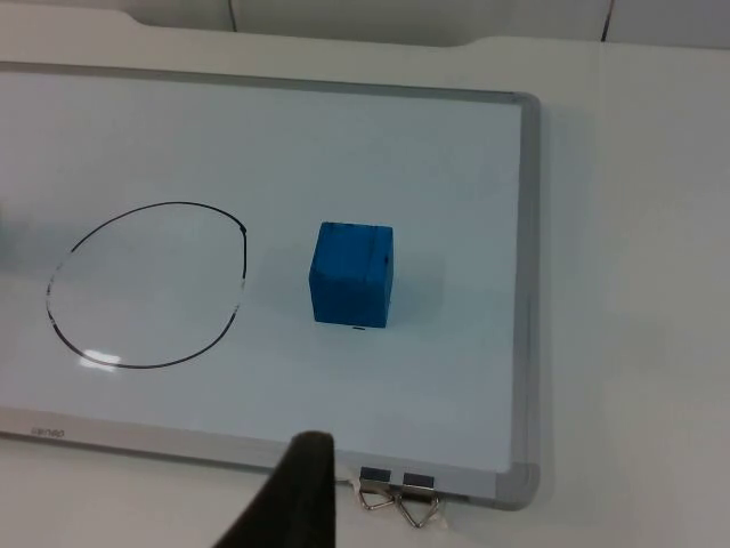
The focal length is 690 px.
the circle near (148, 284)–the blue cube near (354, 274) distance - 16.5 cm
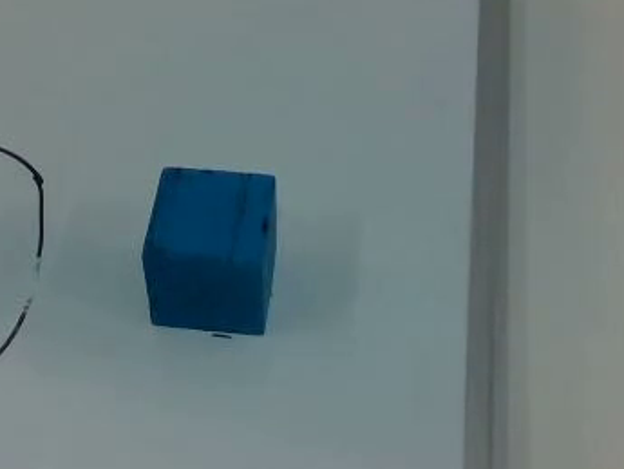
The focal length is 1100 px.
the spot at (608, 357)–the blue cube near (212, 252) distance - 17.2 cm
